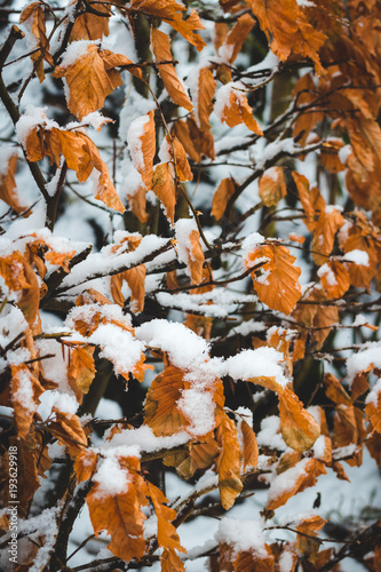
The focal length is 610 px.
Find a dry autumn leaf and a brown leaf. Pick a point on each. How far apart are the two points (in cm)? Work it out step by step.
Dry autumn leaf: pixel (228, 462), depth ≈ 45.5 cm
Brown leaf: pixel (121, 513), depth ≈ 40.4 cm
Difference across the image ≈ 7.6 cm
Depth difference = 45.5 − 40.4 = 5.1 cm
Distance = √(difference across the image² + depth difference²) = √(7.6² + 5.1²) = 9.2 cm
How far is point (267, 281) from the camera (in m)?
0.542
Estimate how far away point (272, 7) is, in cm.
55.3
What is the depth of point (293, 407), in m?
0.466
